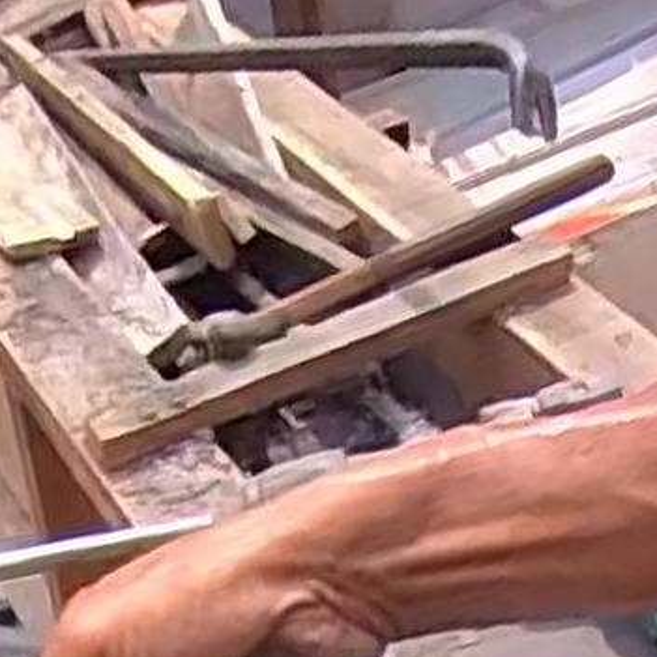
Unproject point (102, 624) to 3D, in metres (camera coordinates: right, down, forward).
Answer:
(-0.067, 0.087, 0.418)

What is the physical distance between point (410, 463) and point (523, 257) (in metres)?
0.479

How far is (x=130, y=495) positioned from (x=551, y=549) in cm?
39.4

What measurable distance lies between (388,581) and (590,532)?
0.063 m

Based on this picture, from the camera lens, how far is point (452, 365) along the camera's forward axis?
2.974 ft

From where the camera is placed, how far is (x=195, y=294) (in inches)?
38.11

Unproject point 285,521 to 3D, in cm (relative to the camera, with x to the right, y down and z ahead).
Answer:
(-1.3, 5.8, 43.1)

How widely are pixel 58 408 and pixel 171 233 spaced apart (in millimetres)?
198

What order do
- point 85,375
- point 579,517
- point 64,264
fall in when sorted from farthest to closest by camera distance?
1. point 64,264
2. point 85,375
3. point 579,517

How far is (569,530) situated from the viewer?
432 mm

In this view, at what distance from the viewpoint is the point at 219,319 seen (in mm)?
844

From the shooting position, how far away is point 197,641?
1.379ft

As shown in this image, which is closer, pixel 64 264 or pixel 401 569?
pixel 401 569

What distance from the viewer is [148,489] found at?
0.779 m

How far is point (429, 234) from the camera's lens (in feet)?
3.120

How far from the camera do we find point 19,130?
1.105 m

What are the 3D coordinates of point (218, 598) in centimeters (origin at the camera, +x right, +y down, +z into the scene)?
(-3.3, 8.0, 42.0)

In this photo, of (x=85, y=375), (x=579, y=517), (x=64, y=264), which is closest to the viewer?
(x=579, y=517)

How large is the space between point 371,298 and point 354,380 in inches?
2.04

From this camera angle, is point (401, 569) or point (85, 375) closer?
point (401, 569)

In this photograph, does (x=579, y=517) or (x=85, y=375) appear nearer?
(x=579, y=517)

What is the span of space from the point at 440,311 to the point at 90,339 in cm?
21.6

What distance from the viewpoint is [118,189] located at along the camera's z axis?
3.326 ft
